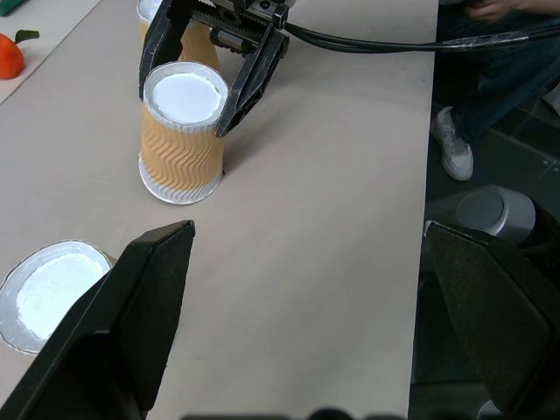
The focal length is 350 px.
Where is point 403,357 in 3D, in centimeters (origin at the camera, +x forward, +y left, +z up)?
(22.0, -7.9, -9.5)

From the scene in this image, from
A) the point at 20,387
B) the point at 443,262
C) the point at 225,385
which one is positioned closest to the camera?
the point at 20,387

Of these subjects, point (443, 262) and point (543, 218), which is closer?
point (443, 262)

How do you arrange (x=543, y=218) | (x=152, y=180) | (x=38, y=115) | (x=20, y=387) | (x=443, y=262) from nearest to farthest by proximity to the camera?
(x=20, y=387)
(x=443, y=262)
(x=152, y=180)
(x=38, y=115)
(x=543, y=218)

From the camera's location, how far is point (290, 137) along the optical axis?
314 mm

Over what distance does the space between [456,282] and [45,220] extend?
0.29 meters

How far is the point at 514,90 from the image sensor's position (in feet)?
3.33

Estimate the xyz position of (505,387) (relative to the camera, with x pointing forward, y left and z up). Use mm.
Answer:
(69, -45, -36)

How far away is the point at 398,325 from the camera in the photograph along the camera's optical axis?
23.1 centimetres

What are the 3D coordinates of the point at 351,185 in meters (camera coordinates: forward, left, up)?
(0.289, -0.060, 0.021)

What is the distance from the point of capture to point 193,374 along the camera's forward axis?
212 mm

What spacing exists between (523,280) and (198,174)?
0.23m

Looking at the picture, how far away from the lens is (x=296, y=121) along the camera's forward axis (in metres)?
0.32

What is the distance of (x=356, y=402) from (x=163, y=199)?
19.8 centimetres

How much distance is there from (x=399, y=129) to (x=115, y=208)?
10.19 inches

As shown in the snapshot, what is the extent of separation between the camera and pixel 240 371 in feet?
0.70

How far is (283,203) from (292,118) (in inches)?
3.70

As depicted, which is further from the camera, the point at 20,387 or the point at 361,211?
the point at 361,211

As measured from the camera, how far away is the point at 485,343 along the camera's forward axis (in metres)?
0.07

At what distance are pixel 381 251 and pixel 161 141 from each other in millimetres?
176

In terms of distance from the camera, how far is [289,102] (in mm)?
335

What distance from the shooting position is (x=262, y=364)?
216 mm

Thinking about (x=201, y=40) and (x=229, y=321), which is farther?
(x=201, y=40)
